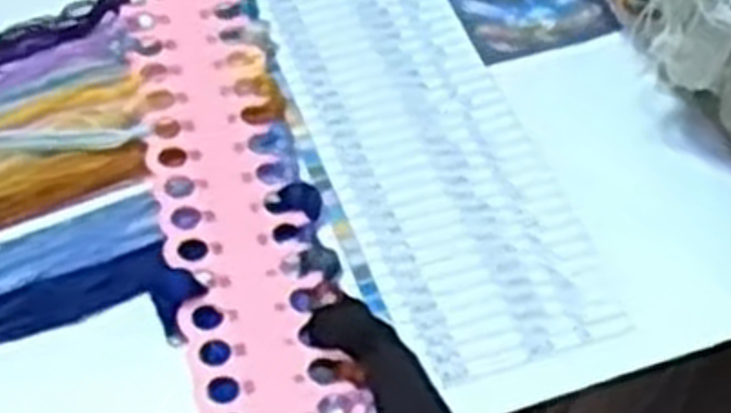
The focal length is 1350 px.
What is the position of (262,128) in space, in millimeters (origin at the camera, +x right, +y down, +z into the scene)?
(-42, -32, 556)

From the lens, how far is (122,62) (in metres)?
0.57

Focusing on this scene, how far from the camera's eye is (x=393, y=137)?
0.57 m

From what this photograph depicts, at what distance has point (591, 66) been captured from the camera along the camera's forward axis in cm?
59.5

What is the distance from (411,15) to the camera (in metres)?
0.61

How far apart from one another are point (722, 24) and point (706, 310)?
110mm

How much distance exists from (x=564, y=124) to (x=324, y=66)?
10.6 cm

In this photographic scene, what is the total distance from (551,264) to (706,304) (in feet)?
0.20

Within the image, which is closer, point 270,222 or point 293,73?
point 270,222

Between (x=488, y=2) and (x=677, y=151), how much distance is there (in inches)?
4.43

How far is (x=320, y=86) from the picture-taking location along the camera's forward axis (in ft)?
1.89

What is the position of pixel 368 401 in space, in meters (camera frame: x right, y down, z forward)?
(0.001, 0.069, 0.480)

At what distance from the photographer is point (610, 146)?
57.0 centimetres

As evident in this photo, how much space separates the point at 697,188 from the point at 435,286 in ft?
0.40

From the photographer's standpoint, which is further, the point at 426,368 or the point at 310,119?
the point at 310,119

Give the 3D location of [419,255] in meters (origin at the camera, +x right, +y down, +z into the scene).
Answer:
(0.021, 0.019, 0.528)

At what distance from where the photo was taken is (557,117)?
577 millimetres

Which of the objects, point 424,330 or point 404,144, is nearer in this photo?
point 424,330

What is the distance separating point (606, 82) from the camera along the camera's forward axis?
590 millimetres

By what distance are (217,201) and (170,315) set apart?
55mm

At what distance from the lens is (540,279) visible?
1.721 feet
